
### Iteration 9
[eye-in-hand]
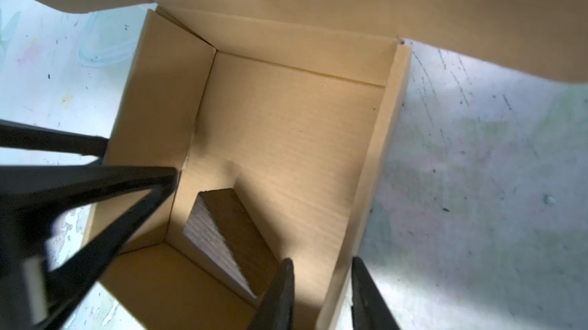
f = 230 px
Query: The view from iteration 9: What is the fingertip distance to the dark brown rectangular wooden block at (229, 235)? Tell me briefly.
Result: My estimate: 6.5 cm.

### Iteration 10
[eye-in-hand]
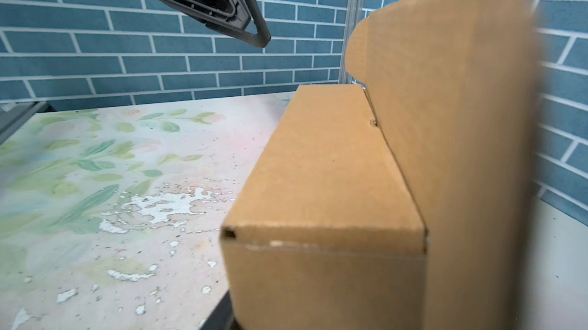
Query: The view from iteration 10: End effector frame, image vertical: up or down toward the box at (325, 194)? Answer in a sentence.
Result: It has to go up to point at the box at (325, 194).
